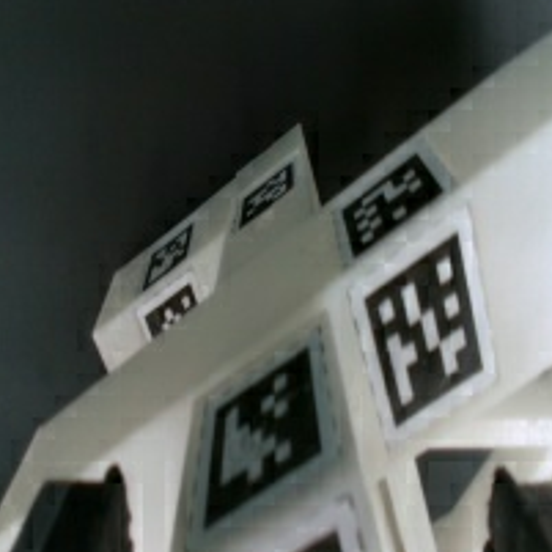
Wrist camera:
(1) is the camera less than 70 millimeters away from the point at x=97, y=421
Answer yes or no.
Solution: no
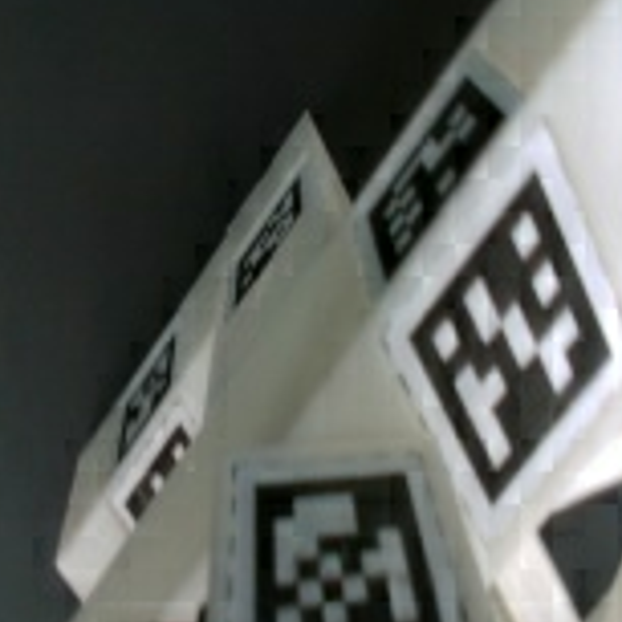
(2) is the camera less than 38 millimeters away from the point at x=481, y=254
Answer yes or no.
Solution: no
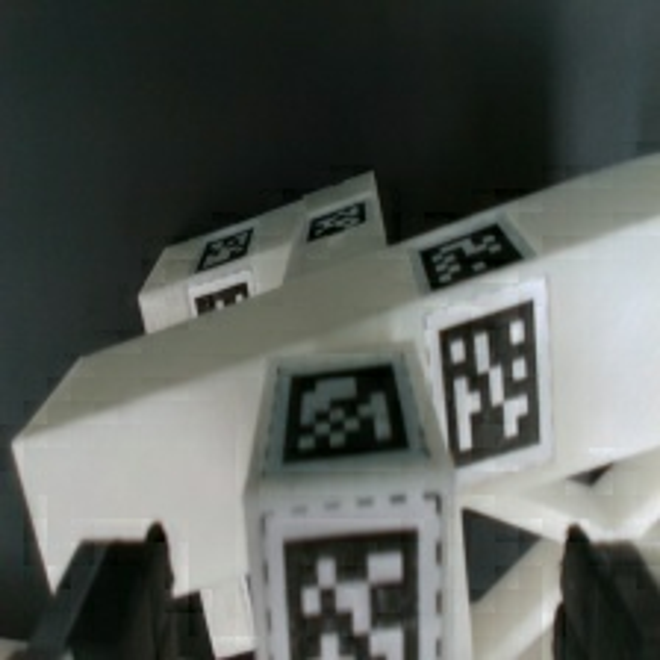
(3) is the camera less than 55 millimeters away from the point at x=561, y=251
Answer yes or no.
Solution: no
